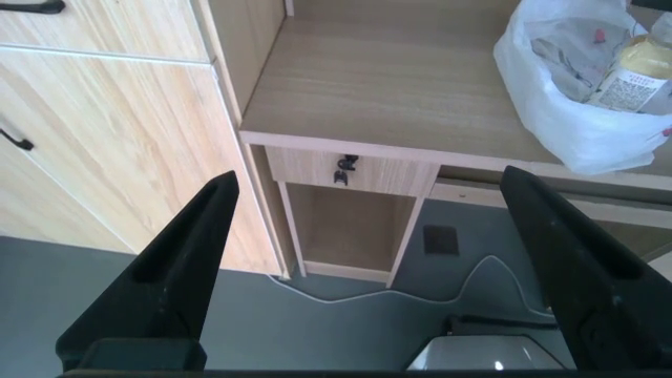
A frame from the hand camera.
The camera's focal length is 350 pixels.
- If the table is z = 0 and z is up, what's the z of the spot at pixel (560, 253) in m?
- 0.290 m
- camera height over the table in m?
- 0.378 m
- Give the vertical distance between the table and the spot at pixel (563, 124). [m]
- 0.073 m
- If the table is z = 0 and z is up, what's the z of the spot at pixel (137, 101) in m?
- 0.027 m
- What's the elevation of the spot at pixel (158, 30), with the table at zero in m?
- 0.144 m
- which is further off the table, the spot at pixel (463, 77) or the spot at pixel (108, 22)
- the spot at pixel (108, 22)
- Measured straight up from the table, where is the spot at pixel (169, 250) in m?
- 0.290 m
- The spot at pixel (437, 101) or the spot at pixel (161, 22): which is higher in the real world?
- the spot at pixel (161, 22)
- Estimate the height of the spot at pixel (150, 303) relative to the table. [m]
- 0.300 m
